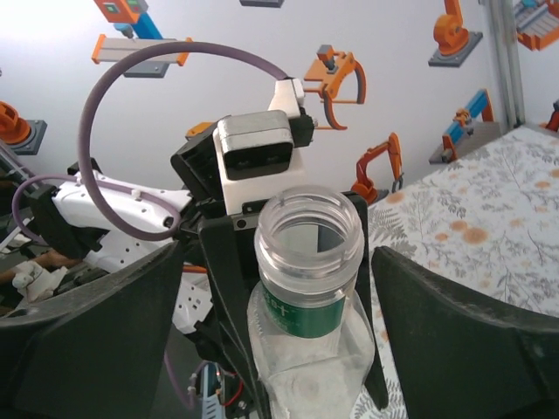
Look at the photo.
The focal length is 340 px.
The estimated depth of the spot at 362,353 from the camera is 0.18 metres.
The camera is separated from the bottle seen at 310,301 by 0.15 metres.
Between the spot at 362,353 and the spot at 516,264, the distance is 0.48 metres.
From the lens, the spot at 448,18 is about 0.71 metres away.
